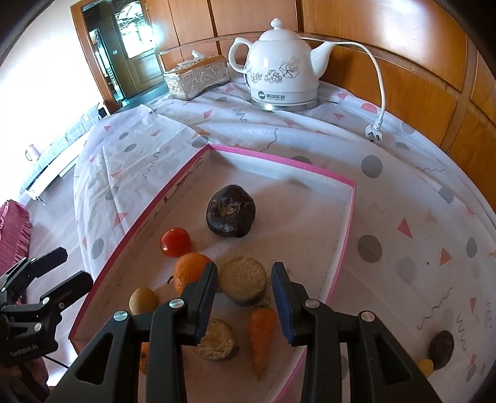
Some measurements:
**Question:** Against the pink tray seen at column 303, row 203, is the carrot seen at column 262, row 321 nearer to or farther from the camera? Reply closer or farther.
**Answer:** closer

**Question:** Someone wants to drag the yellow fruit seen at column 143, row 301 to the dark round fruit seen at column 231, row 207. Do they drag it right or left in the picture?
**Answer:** right

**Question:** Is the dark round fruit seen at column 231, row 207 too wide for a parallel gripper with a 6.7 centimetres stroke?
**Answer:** no

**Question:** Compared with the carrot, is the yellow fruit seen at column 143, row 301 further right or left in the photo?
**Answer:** left

